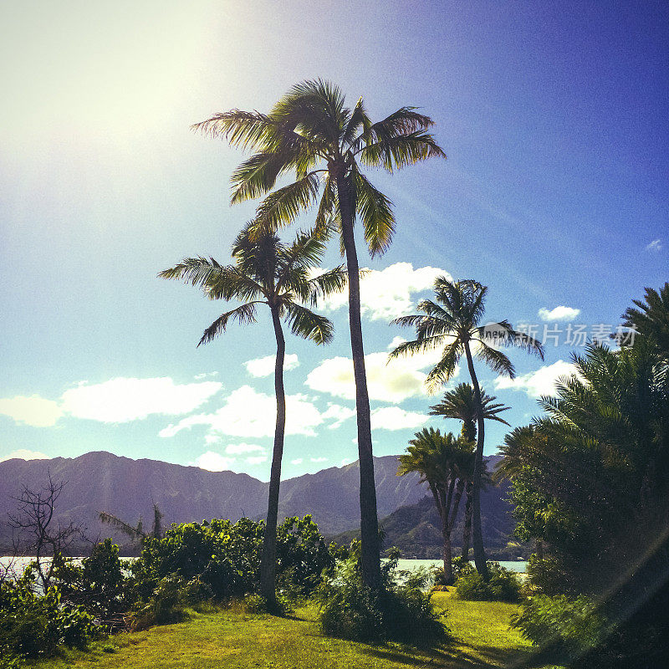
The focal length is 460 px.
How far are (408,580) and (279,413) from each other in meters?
7.98

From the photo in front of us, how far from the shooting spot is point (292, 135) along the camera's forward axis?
45.9ft

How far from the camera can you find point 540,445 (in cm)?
939

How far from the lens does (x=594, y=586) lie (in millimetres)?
8367

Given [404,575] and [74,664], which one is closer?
[74,664]

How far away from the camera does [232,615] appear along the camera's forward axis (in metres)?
13.9

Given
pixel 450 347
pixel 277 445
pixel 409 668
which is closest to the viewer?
pixel 409 668

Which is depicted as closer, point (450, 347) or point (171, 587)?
point (171, 587)

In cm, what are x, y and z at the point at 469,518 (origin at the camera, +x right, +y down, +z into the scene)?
(847, 1156, 2875)

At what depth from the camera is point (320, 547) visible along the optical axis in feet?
68.3

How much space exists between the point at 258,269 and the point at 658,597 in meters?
15.5

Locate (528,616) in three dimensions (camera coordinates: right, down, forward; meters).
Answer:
(3.91, 5.67, 9.22)

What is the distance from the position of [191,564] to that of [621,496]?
51.1 feet

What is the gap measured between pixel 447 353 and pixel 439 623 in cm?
1637

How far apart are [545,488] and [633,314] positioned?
17.3 metres

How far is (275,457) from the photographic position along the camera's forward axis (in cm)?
1698

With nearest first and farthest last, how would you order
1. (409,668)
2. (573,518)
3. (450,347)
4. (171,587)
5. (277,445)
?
1. (409,668)
2. (573,518)
3. (171,587)
4. (277,445)
5. (450,347)

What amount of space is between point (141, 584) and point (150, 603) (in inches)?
50.2

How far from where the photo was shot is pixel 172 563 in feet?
58.4

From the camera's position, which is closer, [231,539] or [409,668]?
[409,668]

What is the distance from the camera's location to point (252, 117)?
45.8 ft

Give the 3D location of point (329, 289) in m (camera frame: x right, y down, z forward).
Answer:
(-0.19, -1.88, 19.28)

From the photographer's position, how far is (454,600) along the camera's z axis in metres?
18.9
